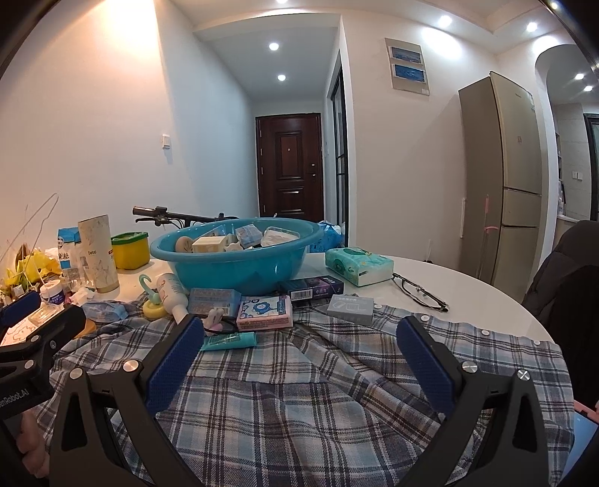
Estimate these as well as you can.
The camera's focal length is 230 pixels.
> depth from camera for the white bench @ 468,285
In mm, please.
I'd say 365 mm.
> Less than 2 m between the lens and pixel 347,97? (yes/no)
Yes
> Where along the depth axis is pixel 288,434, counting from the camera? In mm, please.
Roughly 136 mm.
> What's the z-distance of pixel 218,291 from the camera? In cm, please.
Estimated at 31.4 cm.
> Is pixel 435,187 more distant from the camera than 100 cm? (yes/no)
Yes
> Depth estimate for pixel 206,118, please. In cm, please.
175.7 cm from the camera.
